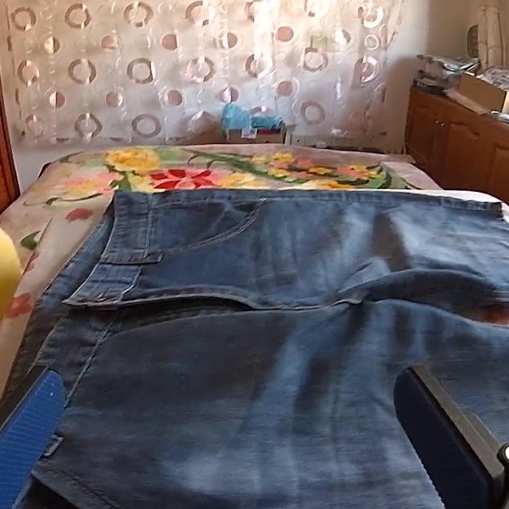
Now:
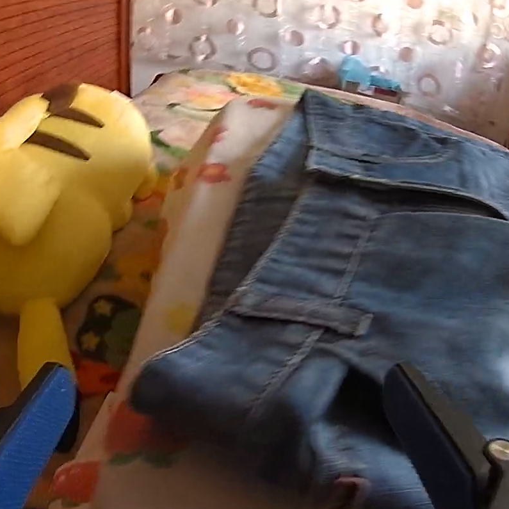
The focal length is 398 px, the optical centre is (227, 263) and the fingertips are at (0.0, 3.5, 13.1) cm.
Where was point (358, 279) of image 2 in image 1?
[72, 404]
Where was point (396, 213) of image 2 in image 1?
[123, 332]
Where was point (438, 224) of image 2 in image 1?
[159, 335]
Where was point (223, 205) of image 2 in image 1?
[17, 337]
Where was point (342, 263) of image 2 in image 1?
[66, 390]
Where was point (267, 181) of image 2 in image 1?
[46, 312]
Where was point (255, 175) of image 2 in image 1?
[39, 306]
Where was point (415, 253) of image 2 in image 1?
[127, 371]
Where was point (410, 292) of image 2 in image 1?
[117, 407]
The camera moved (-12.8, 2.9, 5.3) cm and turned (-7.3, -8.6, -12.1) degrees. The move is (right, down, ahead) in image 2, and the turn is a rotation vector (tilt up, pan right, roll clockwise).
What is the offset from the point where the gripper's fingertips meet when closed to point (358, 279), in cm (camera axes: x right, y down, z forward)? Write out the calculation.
Match in image 1: (72, 404)
Lens distortion: too large to triangulate
Estimated depth ≈ 17.3 cm
Right of the camera ≈ 5.9 cm
Down from the camera ≈ 0.7 cm
Offset = (right, down, depth) - fingertips = (5.9, 0.7, 17.3) - (0.0, 3.5, 13.1) = (5.9, -2.8, 4.2) cm
Would closing now pinch that exact spot? no
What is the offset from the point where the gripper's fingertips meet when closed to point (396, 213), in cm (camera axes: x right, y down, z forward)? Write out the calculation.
Match in image 1: (123, 332)
Lens distortion: too large to triangulate
Estimated depth ≈ 21.1 cm
Right of the camera ≈ 9.6 cm
Down from the camera ≈ -2.8 cm
Offset = (right, down, depth) - fingertips = (9.6, -2.8, 21.1) - (0.0, 3.5, 13.1) = (9.6, -6.3, 8.0) cm
Would closing now pinch that exact spot? no
